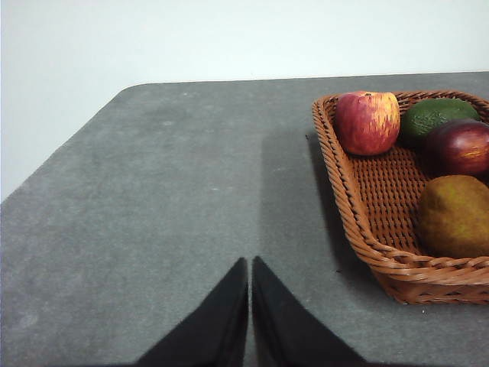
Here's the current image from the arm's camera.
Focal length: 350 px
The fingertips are 116 mm off the table.
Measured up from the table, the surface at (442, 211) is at 46 mm.
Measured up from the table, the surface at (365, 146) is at 34 mm.
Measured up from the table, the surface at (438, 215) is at 43 mm.
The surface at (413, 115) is 54 mm above the table.
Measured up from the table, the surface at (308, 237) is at 0 mm.
